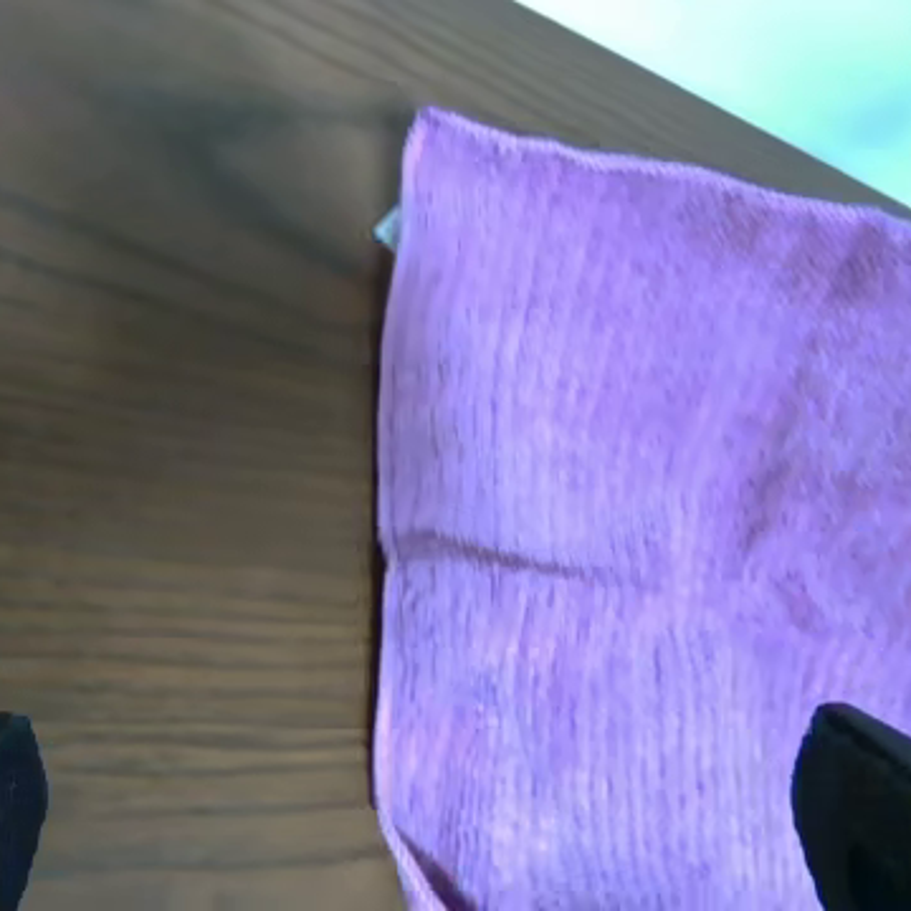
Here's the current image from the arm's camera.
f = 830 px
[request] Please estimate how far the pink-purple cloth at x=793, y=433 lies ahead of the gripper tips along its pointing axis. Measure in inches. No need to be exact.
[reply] 8
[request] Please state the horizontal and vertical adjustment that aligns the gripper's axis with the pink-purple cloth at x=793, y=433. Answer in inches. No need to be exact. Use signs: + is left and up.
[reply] [-6, -2]
